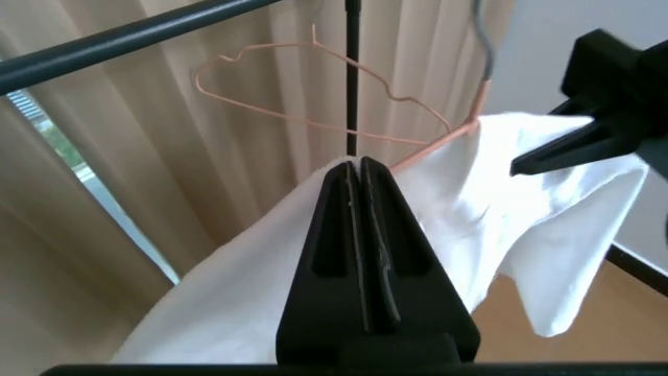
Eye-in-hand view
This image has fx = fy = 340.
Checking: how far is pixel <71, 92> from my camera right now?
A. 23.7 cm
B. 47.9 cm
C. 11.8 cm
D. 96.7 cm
B
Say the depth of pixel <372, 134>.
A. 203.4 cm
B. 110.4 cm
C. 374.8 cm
B
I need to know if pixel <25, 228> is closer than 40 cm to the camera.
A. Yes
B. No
B
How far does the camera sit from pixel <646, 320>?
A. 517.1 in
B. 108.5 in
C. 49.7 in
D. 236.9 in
C
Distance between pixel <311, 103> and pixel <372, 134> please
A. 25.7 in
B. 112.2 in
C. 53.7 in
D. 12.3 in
D
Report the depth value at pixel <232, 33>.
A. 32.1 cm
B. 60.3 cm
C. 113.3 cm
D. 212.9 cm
B
